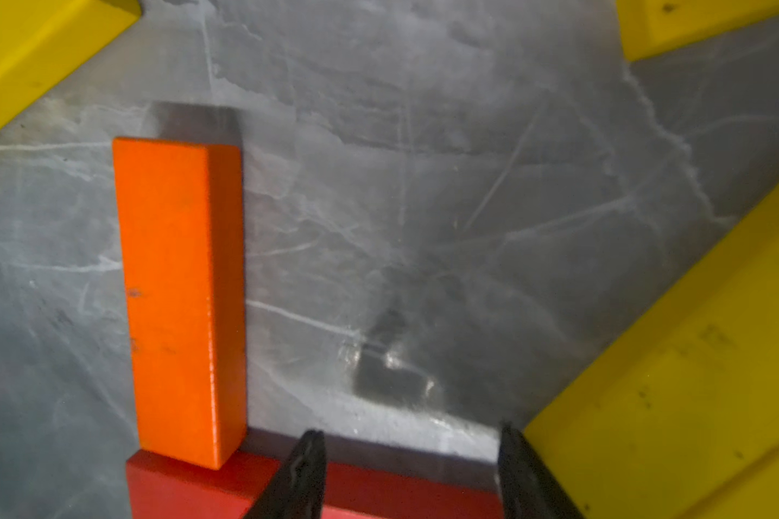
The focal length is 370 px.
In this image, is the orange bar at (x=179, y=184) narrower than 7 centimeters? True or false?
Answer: True.
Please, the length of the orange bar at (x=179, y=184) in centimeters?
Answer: Approximately 8.8 centimeters.
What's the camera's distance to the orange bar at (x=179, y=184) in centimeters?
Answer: Approximately 9.3 centimeters.
